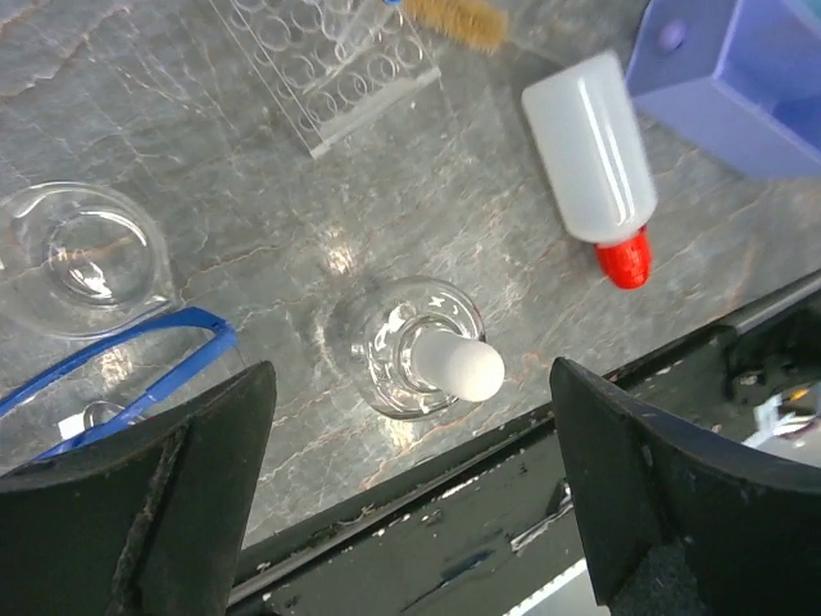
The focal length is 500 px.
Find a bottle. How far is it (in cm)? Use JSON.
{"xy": [580, 114], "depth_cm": 29.0}
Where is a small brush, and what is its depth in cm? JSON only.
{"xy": [475, 25], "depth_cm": 28.8}
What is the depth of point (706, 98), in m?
0.321
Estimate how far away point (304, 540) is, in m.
0.305
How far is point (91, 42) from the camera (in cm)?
22.7
